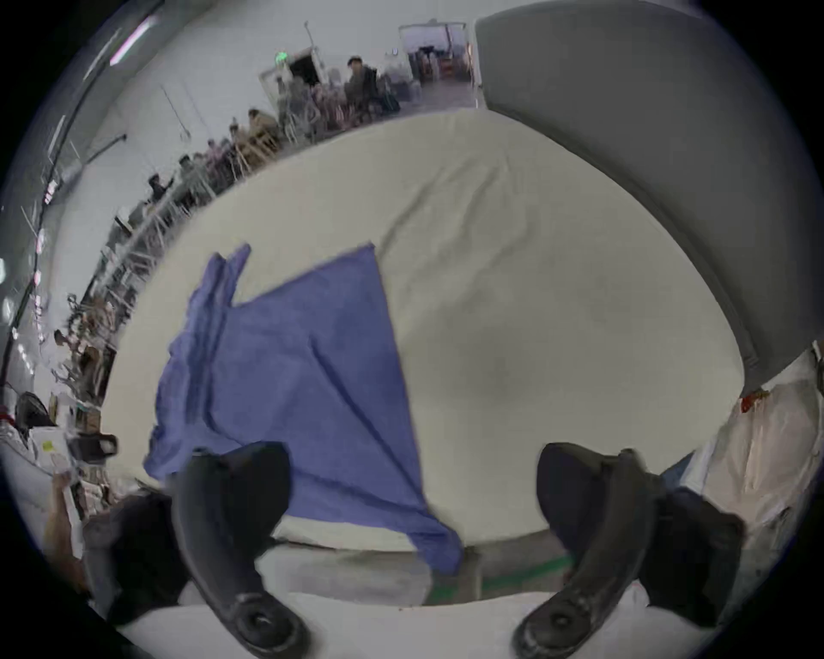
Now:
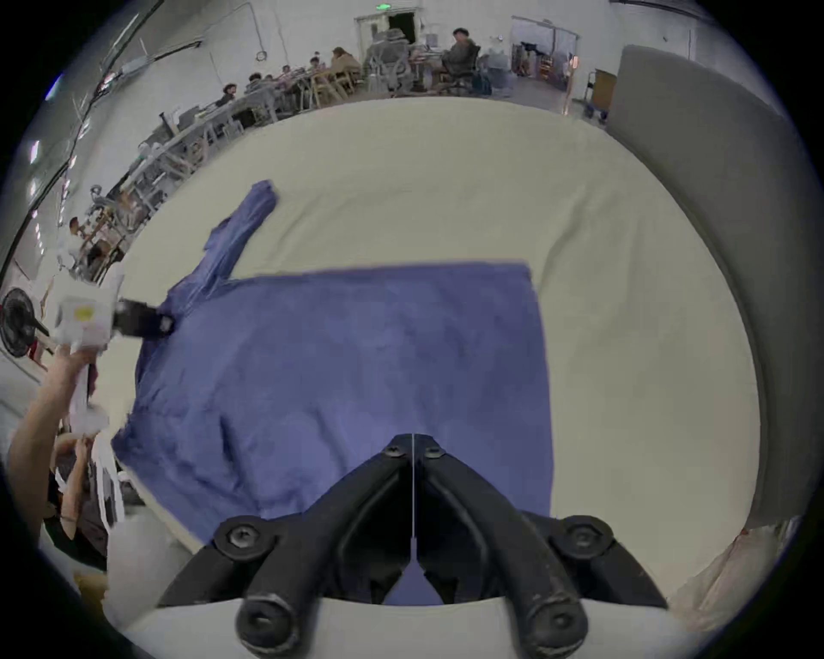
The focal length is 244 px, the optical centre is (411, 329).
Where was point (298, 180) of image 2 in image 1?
[240, 245]
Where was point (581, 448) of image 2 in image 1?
[422, 334]
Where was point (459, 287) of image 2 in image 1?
[332, 272]
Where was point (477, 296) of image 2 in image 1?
[342, 273]
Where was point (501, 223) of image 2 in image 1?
[361, 224]
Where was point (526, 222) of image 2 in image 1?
[379, 215]
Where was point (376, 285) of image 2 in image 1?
[288, 290]
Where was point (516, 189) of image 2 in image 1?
[377, 196]
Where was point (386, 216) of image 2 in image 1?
[293, 249]
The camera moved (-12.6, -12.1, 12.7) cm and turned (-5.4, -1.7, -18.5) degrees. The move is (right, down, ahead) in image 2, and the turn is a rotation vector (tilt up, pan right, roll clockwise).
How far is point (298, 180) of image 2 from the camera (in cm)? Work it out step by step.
Match in image 1: (240, 245)
Lens distortion: too large to triangulate
Depth by eye: about 40.1 cm
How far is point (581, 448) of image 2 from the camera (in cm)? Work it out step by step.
Match in image 1: (422, 334)
Lens distortion: too large to triangulate
Depth by eye: about 16.4 cm
